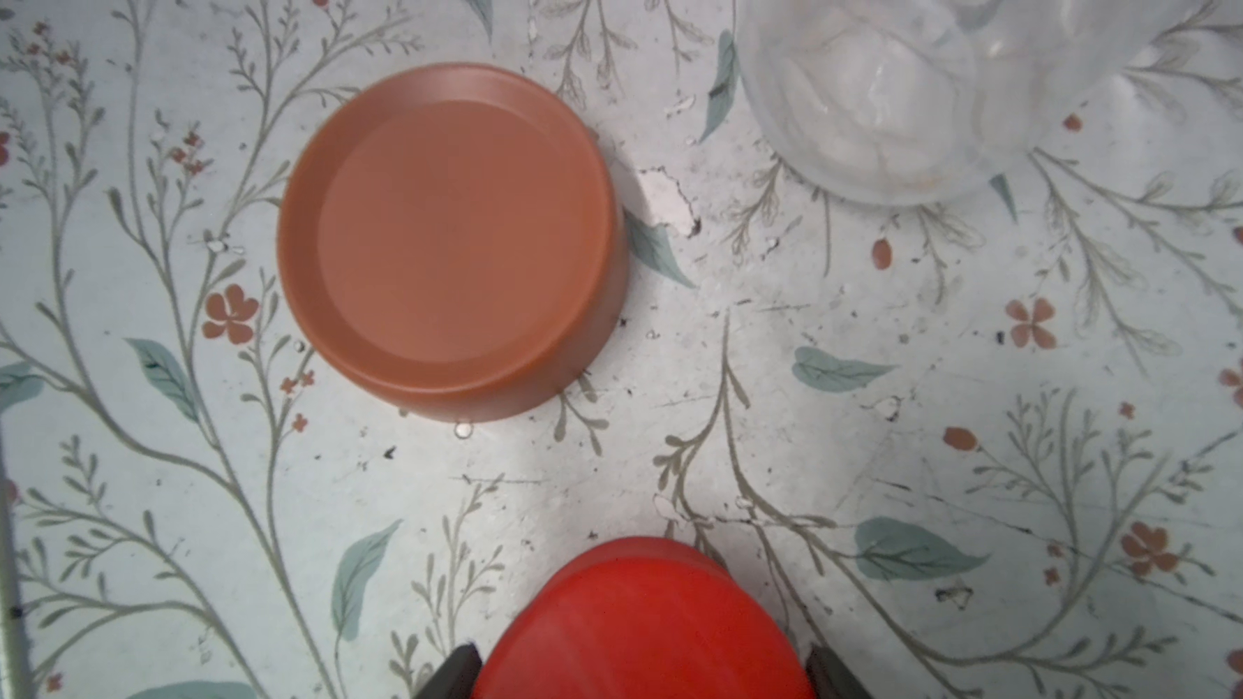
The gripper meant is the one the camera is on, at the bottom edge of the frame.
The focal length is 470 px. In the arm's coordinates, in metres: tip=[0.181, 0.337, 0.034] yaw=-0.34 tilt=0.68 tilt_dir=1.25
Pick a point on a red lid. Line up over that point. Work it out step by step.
Red lid: at (640, 696)
Spot straight below the gripper: (646, 677)
Gap right in the image ≈ -0.002 m
Gap up in the image ≈ 0.002 m
Image right, in the arm's axes = (cos(yaw), sin(yaw)) = (cos(-0.34), sin(-0.34)) = (0.943, -0.333)
Image up, in the arm's axes = (-sin(yaw), cos(yaw)) = (0.333, 0.943)
Move = gap right * image right + gap up * image up = -0.002 * (0.943, -0.333) + 0.002 * (0.333, 0.943) = (-0.001, 0.003) m
New position = tip + move = (0.181, 0.337) + (-0.001, 0.003) = (0.180, 0.340) m
Distance to move = sqrt((-0.001)^2 + 0.003^2) = 0.003 m
Already lined up (within 0.02 m)? 0.003 < 0.02, so yes
